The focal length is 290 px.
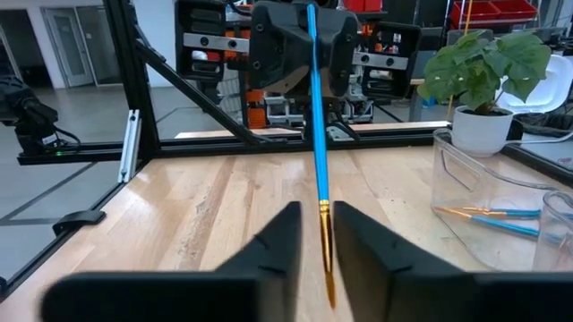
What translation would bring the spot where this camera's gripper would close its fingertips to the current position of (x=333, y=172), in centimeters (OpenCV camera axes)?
(7.2, -0.2, 42.4)

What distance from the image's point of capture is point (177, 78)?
1.840 feet

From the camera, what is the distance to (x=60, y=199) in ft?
7.372

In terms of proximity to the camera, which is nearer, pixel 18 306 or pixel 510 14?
pixel 18 306

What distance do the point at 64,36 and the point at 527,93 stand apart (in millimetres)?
6003

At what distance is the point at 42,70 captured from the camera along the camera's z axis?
15.060 feet

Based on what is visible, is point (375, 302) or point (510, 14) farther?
point (510, 14)

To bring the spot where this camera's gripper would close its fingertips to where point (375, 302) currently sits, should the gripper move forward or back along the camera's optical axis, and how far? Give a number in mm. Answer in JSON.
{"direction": "back", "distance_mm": 44}

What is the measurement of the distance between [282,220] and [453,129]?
2.011ft

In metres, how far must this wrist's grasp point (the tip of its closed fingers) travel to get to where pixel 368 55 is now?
0.163

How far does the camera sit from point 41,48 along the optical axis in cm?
446.7

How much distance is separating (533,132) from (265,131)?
5.672ft

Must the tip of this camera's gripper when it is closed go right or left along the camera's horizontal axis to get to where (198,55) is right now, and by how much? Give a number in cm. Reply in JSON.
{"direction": "left", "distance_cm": 7.9}

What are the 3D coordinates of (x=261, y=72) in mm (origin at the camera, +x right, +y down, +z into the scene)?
(-19, -63, 203)

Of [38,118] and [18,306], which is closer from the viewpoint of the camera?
[18,306]

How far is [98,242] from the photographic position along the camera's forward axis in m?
0.364

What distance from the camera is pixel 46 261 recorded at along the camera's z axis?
334 millimetres

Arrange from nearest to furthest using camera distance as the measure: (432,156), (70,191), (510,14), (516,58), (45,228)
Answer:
1. (516,58)
2. (432,156)
3. (45,228)
4. (70,191)
5. (510,14)

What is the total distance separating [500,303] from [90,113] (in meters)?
4.792

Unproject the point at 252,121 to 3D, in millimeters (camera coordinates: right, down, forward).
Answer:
(-362, -413, 2851)

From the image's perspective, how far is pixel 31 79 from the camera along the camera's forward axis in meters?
4.578

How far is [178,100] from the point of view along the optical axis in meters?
4.414

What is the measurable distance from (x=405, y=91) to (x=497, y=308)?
0.228 m

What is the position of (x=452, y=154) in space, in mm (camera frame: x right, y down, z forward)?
(189, -10, 331)

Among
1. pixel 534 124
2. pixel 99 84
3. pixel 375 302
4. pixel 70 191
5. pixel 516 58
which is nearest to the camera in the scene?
pixel 375 302

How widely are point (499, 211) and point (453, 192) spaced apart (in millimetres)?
103

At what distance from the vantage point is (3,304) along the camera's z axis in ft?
0.921
